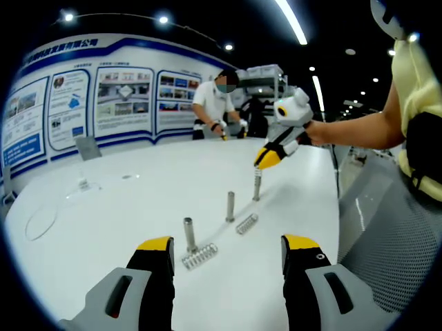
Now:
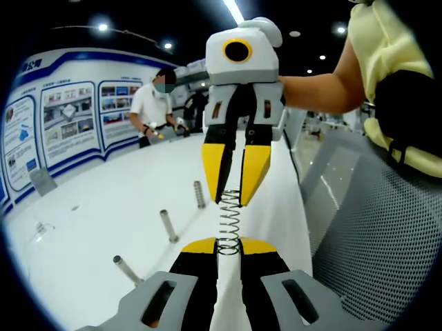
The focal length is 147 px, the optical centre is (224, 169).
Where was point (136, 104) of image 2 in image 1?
[199, 99]
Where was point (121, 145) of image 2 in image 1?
[174, 133]
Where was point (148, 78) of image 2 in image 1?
[209, 76]
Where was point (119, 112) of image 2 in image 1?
[176, 102]
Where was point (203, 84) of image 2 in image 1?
[260, 90]
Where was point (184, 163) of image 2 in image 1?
[239, 161]
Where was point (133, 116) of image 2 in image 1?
[192, 108]
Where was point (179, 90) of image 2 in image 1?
[237, 92]
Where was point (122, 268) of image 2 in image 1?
[188, 230]
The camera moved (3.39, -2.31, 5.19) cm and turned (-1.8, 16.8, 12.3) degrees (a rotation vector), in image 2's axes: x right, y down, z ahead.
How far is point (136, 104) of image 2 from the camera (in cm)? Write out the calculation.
In image 1: (199, 99)
Lens distortion: too large to triangulate
Depth by eye ≈ 100.9 cm
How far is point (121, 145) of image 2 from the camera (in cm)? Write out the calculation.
In image 1: (174, 133)
Lens distortion: too large to triangulate
Depth by eye ≈ 195.0 cm
